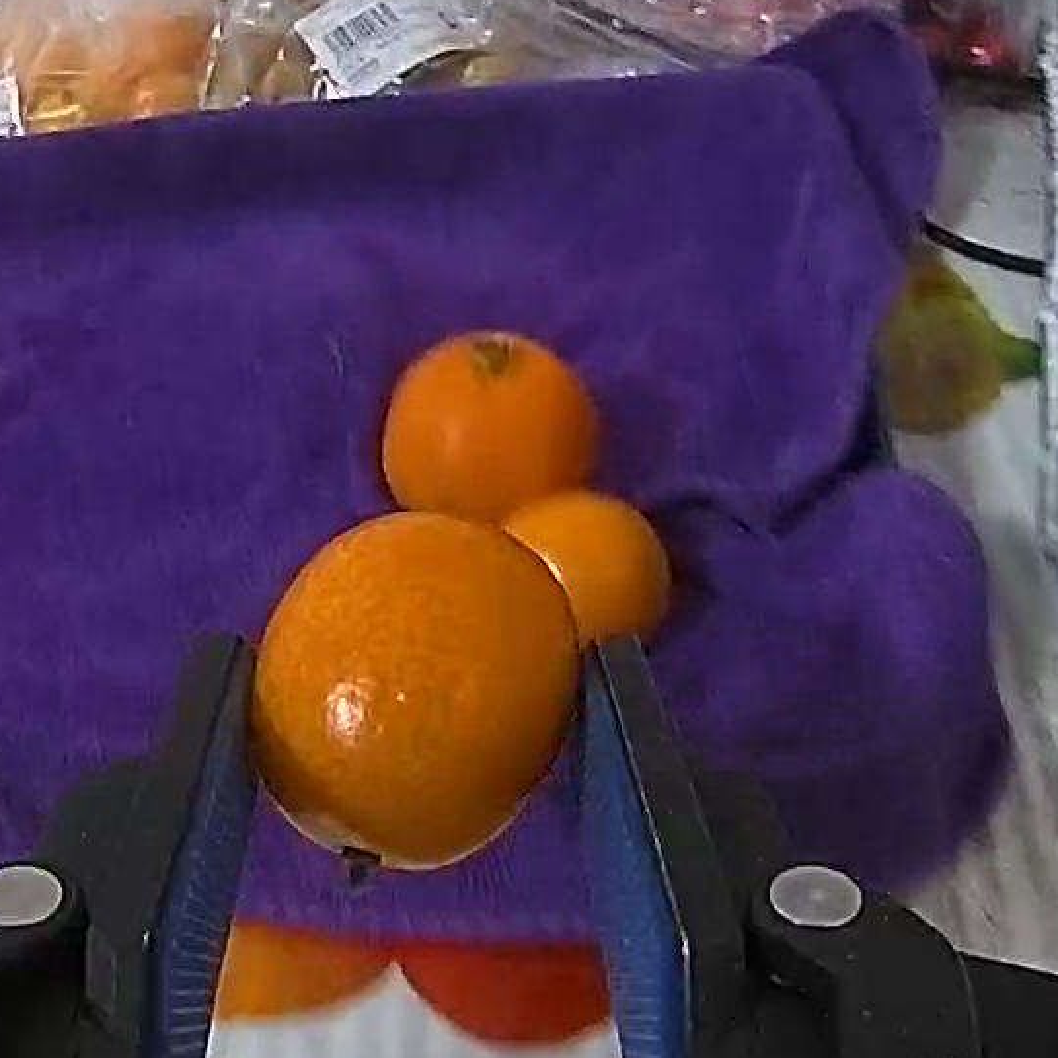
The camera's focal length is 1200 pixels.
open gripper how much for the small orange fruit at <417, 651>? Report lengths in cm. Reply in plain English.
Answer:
Looks like 3.0 centimetres.
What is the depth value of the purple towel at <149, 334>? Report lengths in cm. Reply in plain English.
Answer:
About 31.8 centimetres.
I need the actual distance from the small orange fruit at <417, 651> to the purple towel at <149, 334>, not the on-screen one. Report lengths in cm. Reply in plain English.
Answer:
Best guess: 22.6 centimetres.
